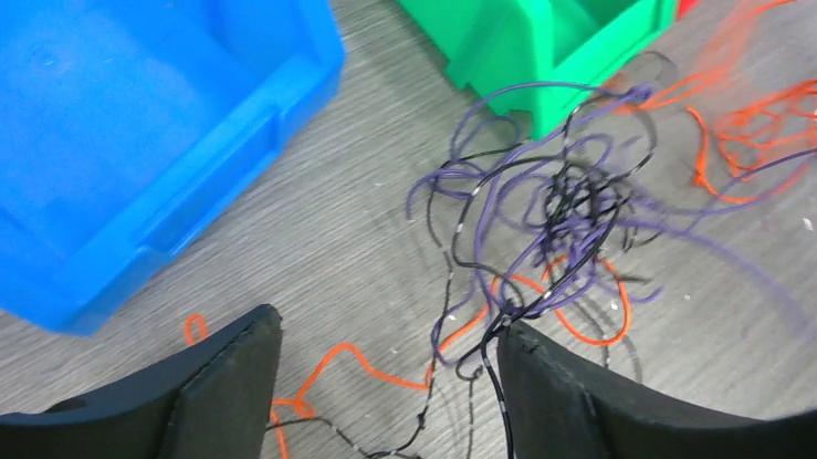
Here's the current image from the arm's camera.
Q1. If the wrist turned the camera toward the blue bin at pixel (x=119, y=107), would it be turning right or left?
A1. left

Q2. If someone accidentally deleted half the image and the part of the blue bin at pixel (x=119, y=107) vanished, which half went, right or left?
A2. left

